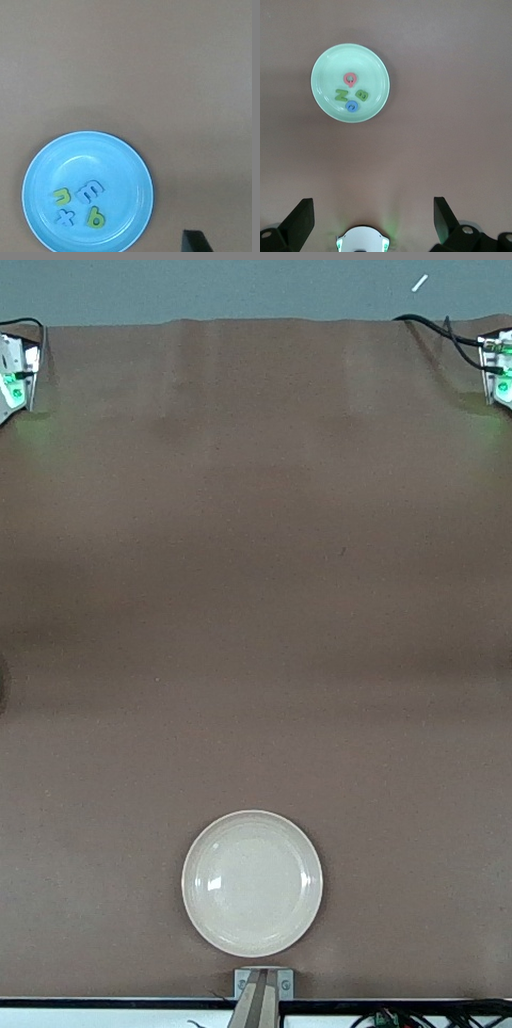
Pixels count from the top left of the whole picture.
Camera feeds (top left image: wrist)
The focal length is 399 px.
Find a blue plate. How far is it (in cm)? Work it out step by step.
Pixel: (119, 235)
Endpoints: (21, 196), (153, 196)
Span in pixels = 153 − 21 = 132 px
Real span ≈ 20.0 cm
Distance = focal length × real span / span in pixels = 399 × 20.0 / 132 = 60.5 cm
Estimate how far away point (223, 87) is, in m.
0.630
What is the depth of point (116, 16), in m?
0.632
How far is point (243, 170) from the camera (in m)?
0.628
